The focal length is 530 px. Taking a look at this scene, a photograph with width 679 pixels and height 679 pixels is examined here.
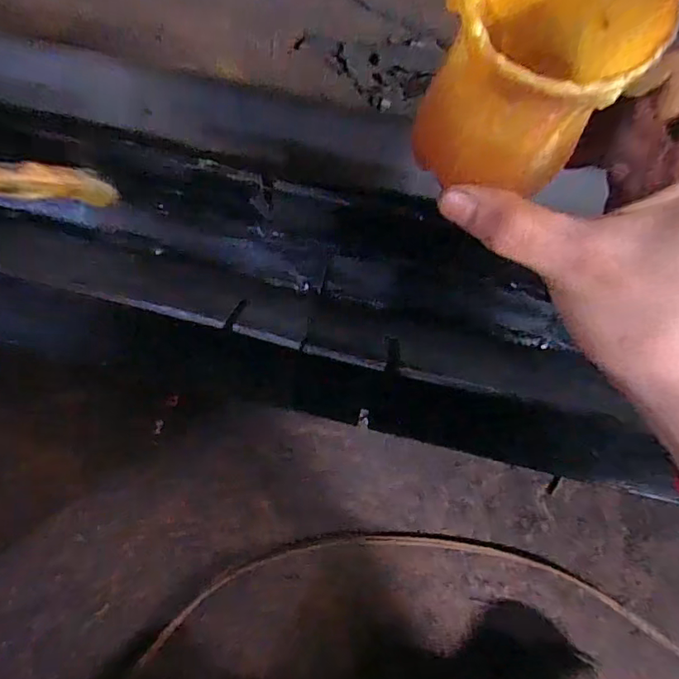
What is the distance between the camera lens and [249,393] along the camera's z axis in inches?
22.49

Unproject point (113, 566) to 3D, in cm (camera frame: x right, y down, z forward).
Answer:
(-24.3, 24.3, 52.9)

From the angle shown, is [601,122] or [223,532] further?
[223,532]

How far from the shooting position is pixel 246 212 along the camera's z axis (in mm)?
352

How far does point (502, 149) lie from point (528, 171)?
1.6 centimetres

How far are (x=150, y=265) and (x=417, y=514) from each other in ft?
1.294

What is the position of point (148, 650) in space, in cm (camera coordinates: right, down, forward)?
(-19.5, 31.6, 50.1)

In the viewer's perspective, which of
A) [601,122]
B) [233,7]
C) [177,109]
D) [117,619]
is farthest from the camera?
[233,7]

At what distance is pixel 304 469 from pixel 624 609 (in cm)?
35.9

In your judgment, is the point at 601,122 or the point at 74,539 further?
the point at 74,539

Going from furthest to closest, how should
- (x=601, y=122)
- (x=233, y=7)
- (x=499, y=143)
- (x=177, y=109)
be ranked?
1. (x=233, y=7)
2. (x=177, y=109)
3. (x=601, y=122)
4. (x=499, y=143)

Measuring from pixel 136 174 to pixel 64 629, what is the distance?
0.467m

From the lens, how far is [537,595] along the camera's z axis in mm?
569

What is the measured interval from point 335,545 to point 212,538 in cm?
13.5

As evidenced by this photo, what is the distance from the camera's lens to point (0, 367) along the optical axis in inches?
21.66

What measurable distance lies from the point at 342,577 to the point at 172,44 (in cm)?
74.1

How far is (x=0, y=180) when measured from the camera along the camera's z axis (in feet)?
0.958

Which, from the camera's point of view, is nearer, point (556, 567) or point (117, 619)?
point (117, 619)

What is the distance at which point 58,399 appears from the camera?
0.557 meters

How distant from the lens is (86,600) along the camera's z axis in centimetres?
51.6

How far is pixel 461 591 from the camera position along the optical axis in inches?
22.46

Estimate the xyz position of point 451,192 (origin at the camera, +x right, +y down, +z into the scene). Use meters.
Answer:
(0.040, -0.055, 0.207)

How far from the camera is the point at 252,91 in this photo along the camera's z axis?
368 mm
